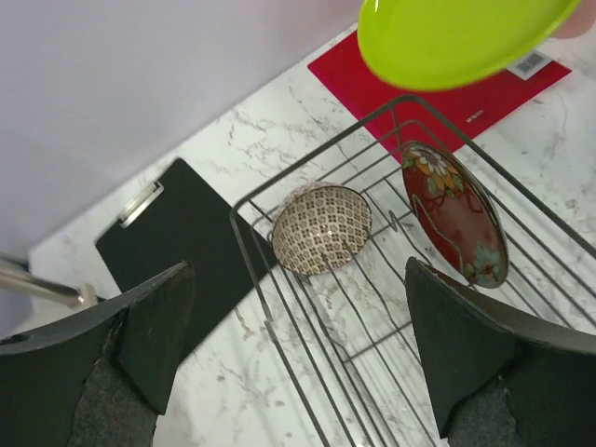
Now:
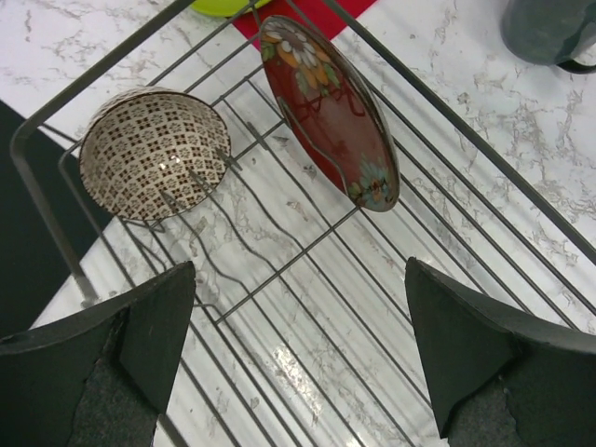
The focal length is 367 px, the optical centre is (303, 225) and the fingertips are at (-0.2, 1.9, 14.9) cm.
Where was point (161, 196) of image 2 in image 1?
[313, 258]
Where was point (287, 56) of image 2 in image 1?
[422, 166]
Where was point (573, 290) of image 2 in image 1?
out of view
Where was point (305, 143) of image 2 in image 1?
[429, 229]
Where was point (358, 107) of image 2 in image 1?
[476, 205]
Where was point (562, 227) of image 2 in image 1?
out of view
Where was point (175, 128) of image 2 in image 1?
[330, 210]
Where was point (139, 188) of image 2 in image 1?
[298, 250]
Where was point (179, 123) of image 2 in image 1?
[333, 207]
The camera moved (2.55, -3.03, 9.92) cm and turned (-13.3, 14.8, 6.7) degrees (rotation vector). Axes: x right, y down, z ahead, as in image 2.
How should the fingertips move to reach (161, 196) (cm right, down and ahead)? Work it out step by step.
Same point in image 1: (313, 258)
Lens distortion: small
Corrected for the turn = (313, 258) rotated by (13.3, -14.8, -6.7) degrees = (215, 176)
Shift in x = 215 − 161 = 54 px
Pixels from centre = 215 − 303 = -88 px
Depth = (focal length × move right − pixels from centre × move ahead) ÷ shift = (367 × 2.55 − (-88) × 9.92) ÷ 54 = (935.85 − (-872.96)) ÷ 54 = 1808.81 ÷ 54 = 33.5 cm
Right of the camera = (x − centre x) × depth ÷ focal length = (161 − 303) × 33.5 ÷ 367 = -13.0 cm
Down from the camera = (y − centre y) × depth ÷ focal length = (196 − 225) × 33.5 ÷ 367 = -2.6 cm
From the fingertips = (right, down, depth) − fingertips = (-13.0, -2.6, 33.5) − (-0.2, 1.9, 14.9) = (-12.8, -4.5, 18.6) cm
Between the fingers? no
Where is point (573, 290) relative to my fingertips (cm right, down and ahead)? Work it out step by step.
Same point in image 1: out of view, so can't triangulate
Depth by eye ≈ 29.2 cm
Right of the camera ≈ 21.8 cm
Down from the camera ≈ 5.3 cm
From the fingertips = (right, down, depth) − fingertips = (21.8, 5.3, 29.2) − (-0.2, 1.9, 14.9) = (22.0, 3.4, 14.3) cm
Between the fingers? no
